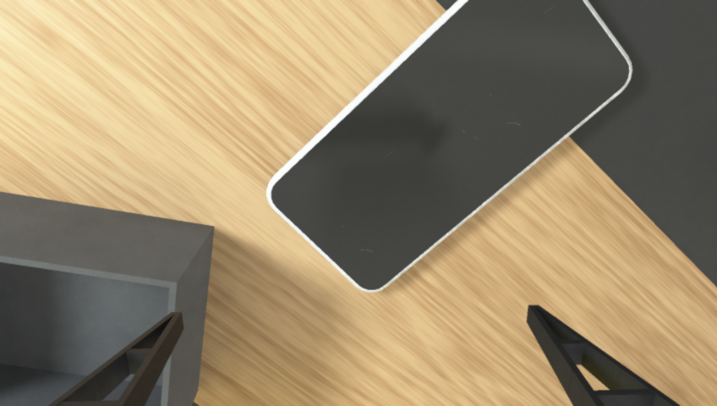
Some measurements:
how much farther pixel [349, 302] is than pixel [525, 51]: 4.5 centimetres.
the bin at [92, 310] range from camera: 24.6 centimetres.
closer to camera (pixel [642, 309] vs pixel [413, 174]): Pixel [413, 174].
the phone at [447, 131] distance from lens: 21.5 centimetres.
pixel [353, 232] camera distance: 22.9 centimetres.
depth reading for pixel [192, 374]: 24.2 centimetres.
pixel [404, 336] range from camera: 25.7 centimetres.
